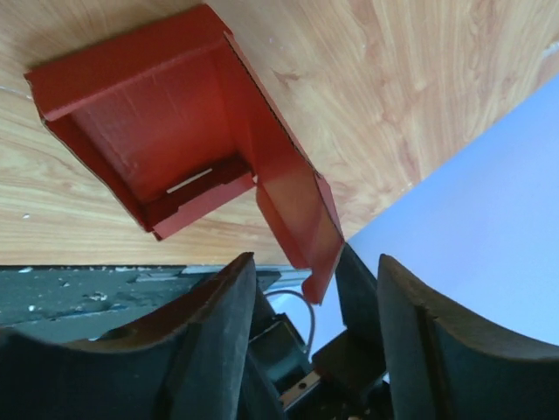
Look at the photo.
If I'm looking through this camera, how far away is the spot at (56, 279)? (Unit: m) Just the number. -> 0.289
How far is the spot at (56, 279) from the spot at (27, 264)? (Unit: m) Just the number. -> 0.034
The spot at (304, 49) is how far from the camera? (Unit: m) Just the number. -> 0.232
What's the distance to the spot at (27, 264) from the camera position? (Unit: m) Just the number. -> 0.258
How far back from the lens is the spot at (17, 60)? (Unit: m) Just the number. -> 0.155
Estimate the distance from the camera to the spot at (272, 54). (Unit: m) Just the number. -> 0.222
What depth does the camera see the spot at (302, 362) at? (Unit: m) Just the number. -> 0.270
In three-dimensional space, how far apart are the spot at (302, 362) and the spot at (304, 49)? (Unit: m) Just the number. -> 0.211
